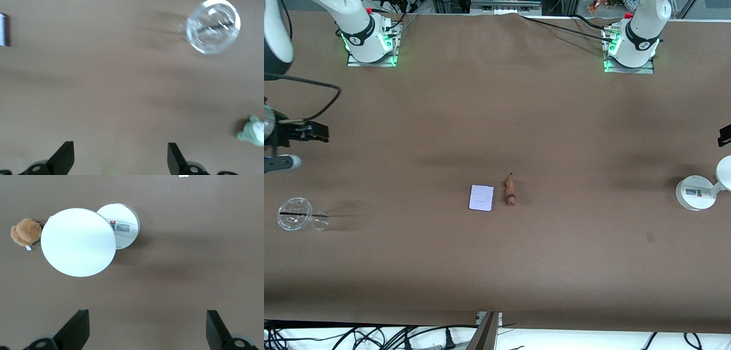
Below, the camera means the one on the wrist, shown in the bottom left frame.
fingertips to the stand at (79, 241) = Left 122 millimetres, up 45 millimetres, forward 161 millimetres
